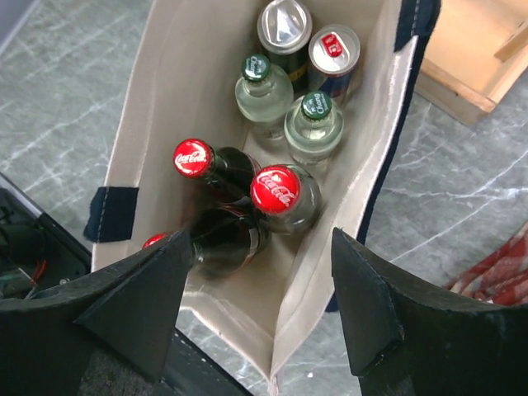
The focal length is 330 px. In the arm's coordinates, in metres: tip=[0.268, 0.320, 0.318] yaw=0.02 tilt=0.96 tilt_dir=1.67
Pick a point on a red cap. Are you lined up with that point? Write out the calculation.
Red cap: at (275, 186)
Where the gripper would land, going straight down: (281, 230)
Gap right in the image ≈ 0.005 m
Gap up in the image ≈ 0.025 m
Image right, in the arm's axes = (cos(yaw), sin(yaw)) = (cos(0.02), sin(0.02)) = (1.000, 0.020)
Image up, in the arm's axes = (-sin(yaw), cos(yaw)) = (-0.020, 1.000)
Move = gap right × image right + gap up × image up = 0.005 × (1.000, 0.020) + 0.025 × (-0.020, 1.000) = (0.005, 0.025) m
Goal = tip + move = (0.268, 0.320) + (0.005, 0.025) = (0.273, 0.345) m
Length of the move = √(0.005² + 0.025²) = 0.025 m
Lined up (within 0.02 m)? 0.025 ≥ 0.02, so no
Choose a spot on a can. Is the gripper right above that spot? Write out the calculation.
Can: at (285, 37)
Where the gripper would land, going straight down: (281, 230)
Gap right in the image ≈ 0.001 m
Gap up in the image ≈ 0.188 m
Image right, in the arm's axes = (cos(yaw), sin(yaw)) = (cos(0.02), sin(0.02)) = (1.000, 0.020)
Image up, in the arm's axes = (-sin(yaw), cos(yaw)) = (-0.020, 1.000)
Move = gap right × image right + gap up × image up = 0.001 × (1.000, 0.020) + 0.188 × (-0.020, 1.000) = (-0.003, 0.188) m
Goal = tip + move = (0.268, 0.320) + (-0.003, 0.188) = (0.265, 0.508) m
Length of the move = √((-0.003)² + 0.188²) = 0.188 m
Lined up (within 0.02 m)? 0.188 ≥ 0.02, so no
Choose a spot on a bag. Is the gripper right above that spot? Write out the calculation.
Bag: at (266, 308)
Where the gripper would land, going straight down: (281, 230)
Gap right in the image ≈ -0.014 m
Gap up in the image ≈ -0.069 m
Image right, in the arm's axes = (cos(yaw), sin(yaw)) = (cos(0.02), sin(0.02)) = (1.000, 0.020)
Image up, in the arm's axes = (-sin(yaw), cos(yaw)) = (-0.020, 1.000)
Move = gap right × image right + gap up × image up = -0.014 × (1.000, 0.020) + (-0.069) × (-0.020, 1.000) = (-0.013, -0.069) m
Goal = tip + move = (0.268, 0.320) + (-0.013, -0.069) = (0.255, 0.251) m
Length of the move = √((-0.013)² + (-0.069)²) = 0.070 m
Lined up (within 0.02 m)? 0.070 ≥ 0.02, so no
